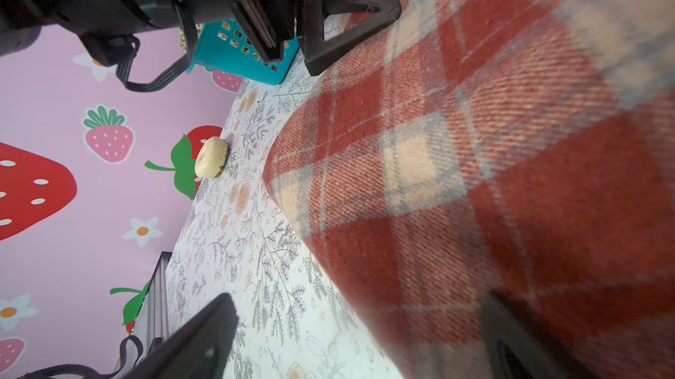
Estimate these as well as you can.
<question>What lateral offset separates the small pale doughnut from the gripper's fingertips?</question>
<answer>For the small pale doughnut: 9.3 inches to the left.</answer>
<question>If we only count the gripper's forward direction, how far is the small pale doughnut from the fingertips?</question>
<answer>About 12.3 inches, forward only.</answer>
